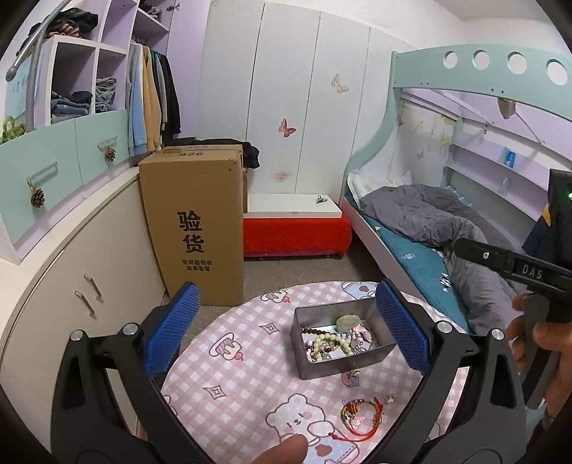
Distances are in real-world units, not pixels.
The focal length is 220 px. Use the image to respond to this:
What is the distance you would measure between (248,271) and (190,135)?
39.11 inches

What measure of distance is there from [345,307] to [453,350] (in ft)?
0.975

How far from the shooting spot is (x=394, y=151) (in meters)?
1.633

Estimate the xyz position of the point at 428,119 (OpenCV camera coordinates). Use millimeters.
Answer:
(1239, -890, 1515)

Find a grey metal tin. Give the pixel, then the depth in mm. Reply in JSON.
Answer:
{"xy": [311, 367], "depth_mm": 233}

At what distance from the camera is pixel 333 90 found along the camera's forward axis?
134.8 centimetres

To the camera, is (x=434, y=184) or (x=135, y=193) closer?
(x=135, y=193)

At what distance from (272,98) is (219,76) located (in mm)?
400

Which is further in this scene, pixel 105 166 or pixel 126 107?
pixel 126 107

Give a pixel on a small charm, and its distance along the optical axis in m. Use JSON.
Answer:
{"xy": [352, 375], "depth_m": 0.262}

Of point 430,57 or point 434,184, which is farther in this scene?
point 434,184

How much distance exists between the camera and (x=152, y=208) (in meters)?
0.830

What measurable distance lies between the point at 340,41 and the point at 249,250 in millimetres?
1626

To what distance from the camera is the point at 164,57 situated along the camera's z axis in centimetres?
86.0

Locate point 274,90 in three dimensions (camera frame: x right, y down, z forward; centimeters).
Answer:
(-9.2, -86.8, 129.8)

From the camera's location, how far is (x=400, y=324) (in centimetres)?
8.0

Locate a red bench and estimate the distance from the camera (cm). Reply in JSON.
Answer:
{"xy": [296, 232], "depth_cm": 143.8}

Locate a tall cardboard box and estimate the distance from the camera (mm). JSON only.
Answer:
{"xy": [196, 225], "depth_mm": 908}

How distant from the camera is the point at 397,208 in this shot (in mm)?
1322

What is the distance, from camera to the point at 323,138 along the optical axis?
152.0 cm

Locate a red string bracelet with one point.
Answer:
[361, 414]

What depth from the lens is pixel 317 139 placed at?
1.516 meters

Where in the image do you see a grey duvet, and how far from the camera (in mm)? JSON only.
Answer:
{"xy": [447, 228], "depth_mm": 992}
